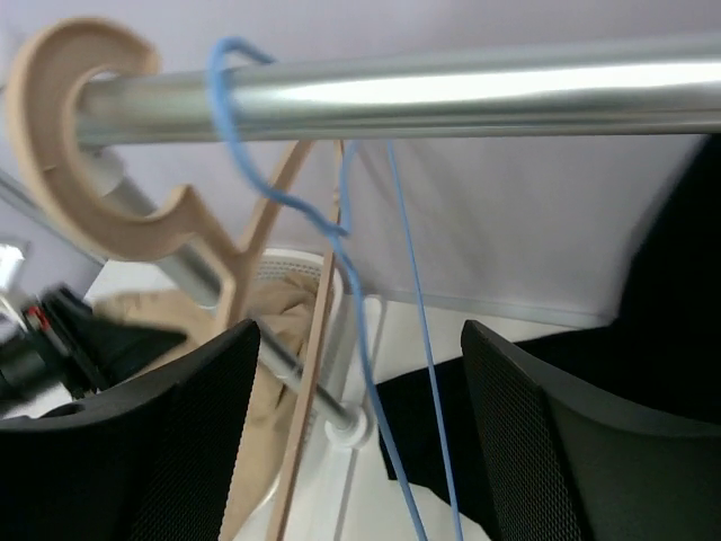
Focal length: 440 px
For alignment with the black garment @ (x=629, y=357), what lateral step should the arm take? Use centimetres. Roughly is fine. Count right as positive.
29
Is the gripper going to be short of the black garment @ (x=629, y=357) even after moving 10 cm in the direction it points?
yes
